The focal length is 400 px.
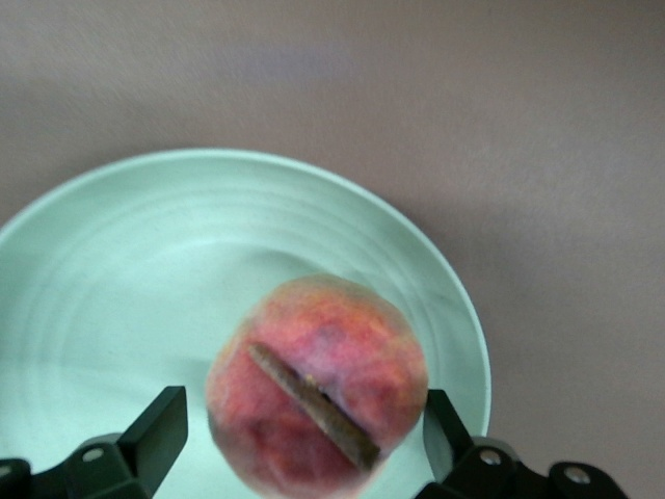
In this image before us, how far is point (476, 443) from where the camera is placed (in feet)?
0.375

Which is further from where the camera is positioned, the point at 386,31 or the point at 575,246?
the point at 575,246

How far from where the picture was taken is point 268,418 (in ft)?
0.408

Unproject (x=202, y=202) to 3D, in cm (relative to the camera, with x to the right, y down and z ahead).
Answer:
(-5.3, -2.0, 16.1)

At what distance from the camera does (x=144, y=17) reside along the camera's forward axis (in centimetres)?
15.4

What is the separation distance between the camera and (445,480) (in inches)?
3.72

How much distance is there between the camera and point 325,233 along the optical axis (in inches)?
6.63

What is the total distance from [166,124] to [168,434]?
0.118 meters

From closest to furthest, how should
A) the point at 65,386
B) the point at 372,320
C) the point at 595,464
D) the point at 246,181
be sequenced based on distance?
the point at 372,320
the point at 246,181
the point at 65,386
the point at 595,464

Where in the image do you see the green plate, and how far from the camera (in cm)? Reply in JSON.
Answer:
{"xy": [125, 271], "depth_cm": 17.0}

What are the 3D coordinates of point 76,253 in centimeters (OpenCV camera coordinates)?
(-10.5, 0.1, 16.1)

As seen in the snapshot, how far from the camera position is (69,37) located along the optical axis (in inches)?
6.04

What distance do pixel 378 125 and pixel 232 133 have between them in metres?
0.061

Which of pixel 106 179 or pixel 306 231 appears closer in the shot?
pixel 106 179

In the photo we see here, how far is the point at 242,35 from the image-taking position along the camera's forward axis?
158 millimetres

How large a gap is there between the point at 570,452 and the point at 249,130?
23.5cm

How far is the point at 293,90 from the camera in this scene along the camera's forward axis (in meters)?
0.164

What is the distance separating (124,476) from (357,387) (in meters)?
0.065
